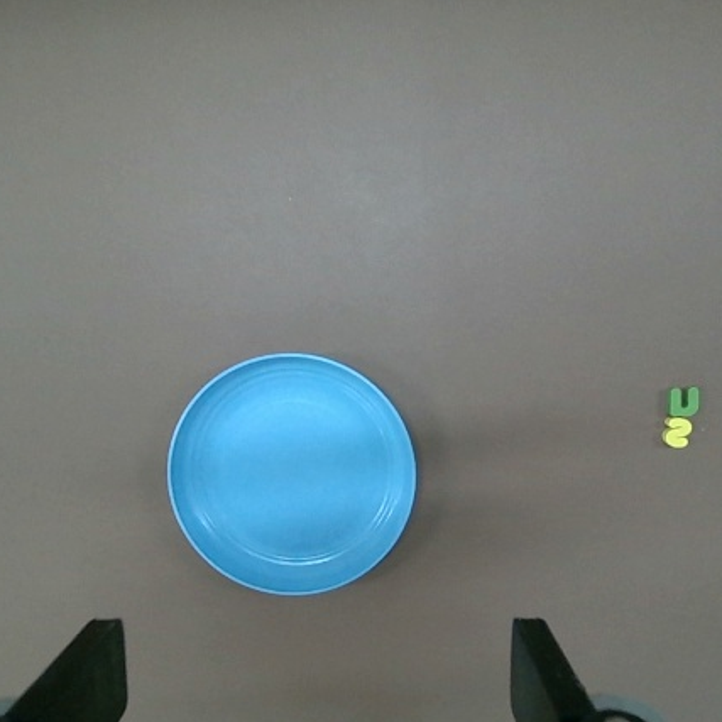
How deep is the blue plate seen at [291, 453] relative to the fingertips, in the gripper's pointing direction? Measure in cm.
37.3 cm
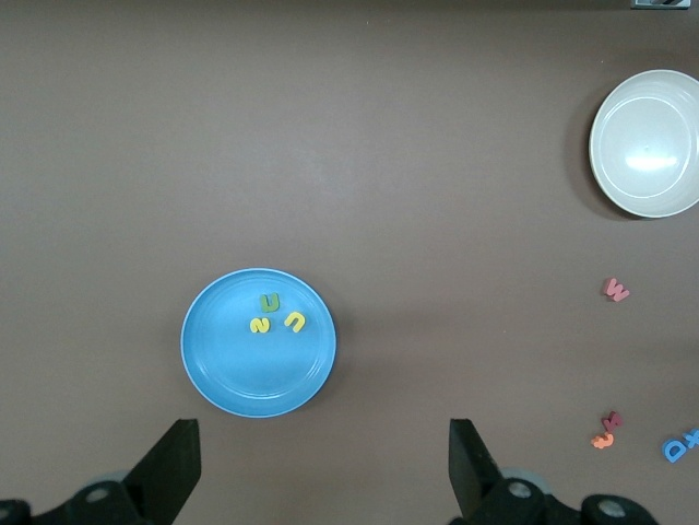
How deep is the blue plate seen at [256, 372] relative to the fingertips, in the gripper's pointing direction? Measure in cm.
39.5 cm
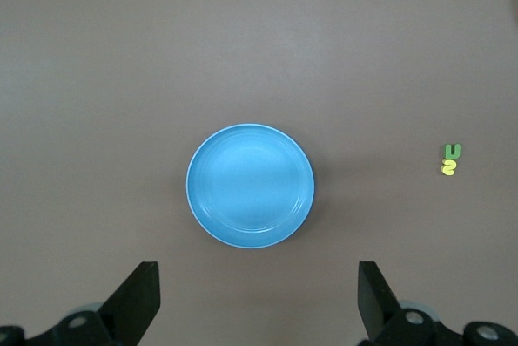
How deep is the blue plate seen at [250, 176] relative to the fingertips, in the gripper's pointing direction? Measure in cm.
37.2 cm
